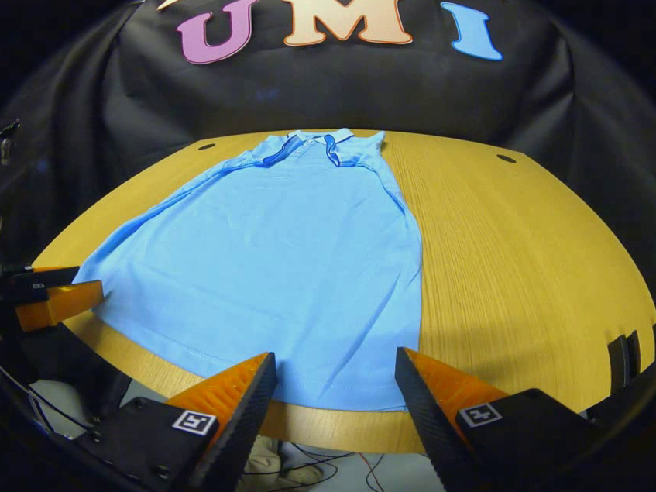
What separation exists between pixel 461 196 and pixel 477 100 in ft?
1.716

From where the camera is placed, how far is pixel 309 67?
523 mm

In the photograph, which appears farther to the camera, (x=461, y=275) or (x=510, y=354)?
(x=461, y=275)

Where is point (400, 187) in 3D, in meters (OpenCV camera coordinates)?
(0.100, -0.094, 0.328)

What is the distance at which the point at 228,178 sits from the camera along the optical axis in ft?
1.228

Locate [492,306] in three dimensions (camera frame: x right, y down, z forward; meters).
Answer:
(0.132, 0.054, 0.161)

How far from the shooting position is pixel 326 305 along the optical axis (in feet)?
0.590

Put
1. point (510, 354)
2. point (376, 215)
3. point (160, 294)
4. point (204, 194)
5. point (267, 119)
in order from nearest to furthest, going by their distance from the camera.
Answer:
point (510, 354)
point (160, 294)
point (376, 215)
point (204, 194)
point (267, 119)

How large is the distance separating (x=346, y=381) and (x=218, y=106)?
2.806 ft

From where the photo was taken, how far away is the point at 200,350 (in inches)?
5.89

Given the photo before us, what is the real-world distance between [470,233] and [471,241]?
15mm

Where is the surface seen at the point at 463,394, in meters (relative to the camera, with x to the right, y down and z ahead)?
(0.060, 0.074, 0.078)

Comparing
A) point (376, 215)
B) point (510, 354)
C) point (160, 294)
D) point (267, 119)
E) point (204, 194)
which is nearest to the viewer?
point (510, 354)

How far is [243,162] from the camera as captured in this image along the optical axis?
0.408 metres

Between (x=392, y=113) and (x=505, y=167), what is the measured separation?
36.0 centimetres

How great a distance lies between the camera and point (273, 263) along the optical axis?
8.59 inches

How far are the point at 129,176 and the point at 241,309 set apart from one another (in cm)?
92.9

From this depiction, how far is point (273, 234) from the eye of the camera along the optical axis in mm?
252

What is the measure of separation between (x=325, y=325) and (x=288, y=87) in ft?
2.379

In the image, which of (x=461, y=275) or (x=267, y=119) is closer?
(x=461, y=275)

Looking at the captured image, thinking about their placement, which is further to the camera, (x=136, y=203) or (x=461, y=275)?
(x=136, y=203)

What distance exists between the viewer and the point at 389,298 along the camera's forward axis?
17.9 centimetres

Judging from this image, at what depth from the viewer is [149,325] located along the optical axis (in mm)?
163
